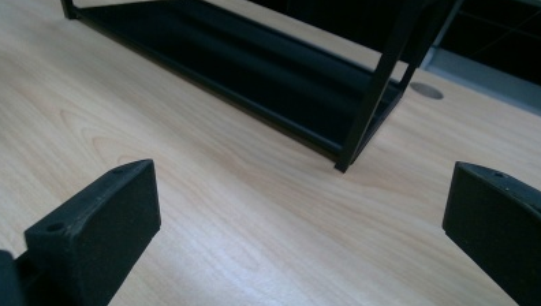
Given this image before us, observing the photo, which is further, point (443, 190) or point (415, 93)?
point (415, 93)

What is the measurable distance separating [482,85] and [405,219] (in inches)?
49.10

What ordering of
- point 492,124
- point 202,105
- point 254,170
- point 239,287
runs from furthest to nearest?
point 492,124 > point 202,105 > point 254,170 > point 239,287

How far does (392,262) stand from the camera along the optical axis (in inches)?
8.30

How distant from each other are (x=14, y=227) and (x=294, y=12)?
174.9 centimetres

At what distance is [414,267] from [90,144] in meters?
0.27

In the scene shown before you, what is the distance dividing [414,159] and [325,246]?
16.3 cm

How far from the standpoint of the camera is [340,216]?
235 millimetres

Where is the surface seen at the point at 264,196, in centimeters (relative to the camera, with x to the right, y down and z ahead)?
(-0.5, 3.4, 23.8)

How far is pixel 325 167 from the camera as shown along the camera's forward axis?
0.28 metres

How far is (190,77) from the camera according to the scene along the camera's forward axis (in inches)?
13.65

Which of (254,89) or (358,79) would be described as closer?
(254,89)

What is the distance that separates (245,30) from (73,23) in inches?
9.72

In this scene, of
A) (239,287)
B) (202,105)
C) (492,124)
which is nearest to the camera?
(239,287)

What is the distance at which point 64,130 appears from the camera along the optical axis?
254 millimetres

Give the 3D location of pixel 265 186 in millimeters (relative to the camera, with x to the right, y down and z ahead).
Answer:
(-4, 27, 245)

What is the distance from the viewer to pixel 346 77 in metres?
0.42

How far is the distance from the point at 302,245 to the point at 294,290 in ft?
0.11

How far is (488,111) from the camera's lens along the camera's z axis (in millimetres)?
444

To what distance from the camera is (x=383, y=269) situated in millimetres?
205

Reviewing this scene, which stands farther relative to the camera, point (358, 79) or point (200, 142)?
point (358, 79)

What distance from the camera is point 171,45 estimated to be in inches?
15.23

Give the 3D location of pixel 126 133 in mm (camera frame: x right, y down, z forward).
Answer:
(-128, -18, 264)
